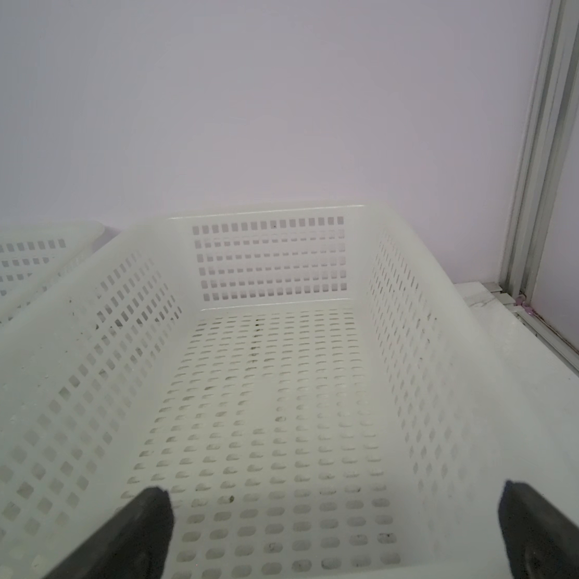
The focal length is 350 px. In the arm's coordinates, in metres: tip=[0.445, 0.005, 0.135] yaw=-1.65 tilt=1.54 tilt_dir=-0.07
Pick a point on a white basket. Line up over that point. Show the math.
White basket: at (259, 363)
Where the gripper would land: below the picture
Gap right in the picture ≈ -0.070 m
Gap up in the picture ≈ 0.198 m
Picture right, in the arm's axes = (cos(yaw), sin(yaw)) = (cos(-1.65), sin(-1.65)) = (-0.079, -0.997)
Picture up, in the arm's axes = (-sin(yaw), cos(yaw)) = (0.997, -0.079)
Move = gap right × picture right + gap up × picture up = -0.070 × (-0.079, -0.997) + 0.198 × (0.997, -0.079) = (0.203, 0.054) m
Target = tip + move = (0.445, 0.005) + (0.203, 0.054) = (0.648, 0.059) m
Distance to move = √(0.203² + 0.054²) = 0.210 m
Lined up to begin with (within 0.02 m)? 0.210 ≥ 0.02, so no
